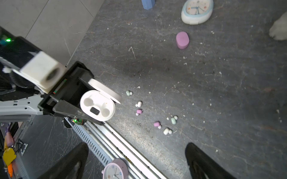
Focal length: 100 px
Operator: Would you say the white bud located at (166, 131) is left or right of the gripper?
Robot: right
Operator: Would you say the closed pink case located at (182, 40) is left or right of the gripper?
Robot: right
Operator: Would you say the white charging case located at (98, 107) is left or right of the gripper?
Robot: left
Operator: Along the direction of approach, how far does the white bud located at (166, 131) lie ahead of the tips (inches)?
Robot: 7.2 inches
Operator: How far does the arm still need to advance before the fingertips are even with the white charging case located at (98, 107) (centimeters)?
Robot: 8.0 centimeters
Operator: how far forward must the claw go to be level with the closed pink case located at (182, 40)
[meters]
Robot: 0.350 meters
